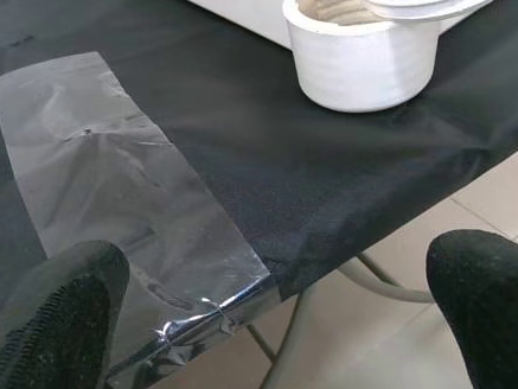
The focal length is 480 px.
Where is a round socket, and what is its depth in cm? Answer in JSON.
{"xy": [362, 52], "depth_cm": 17.0}
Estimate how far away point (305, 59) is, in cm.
18.6
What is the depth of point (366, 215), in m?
0.16
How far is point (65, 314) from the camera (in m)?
0.07
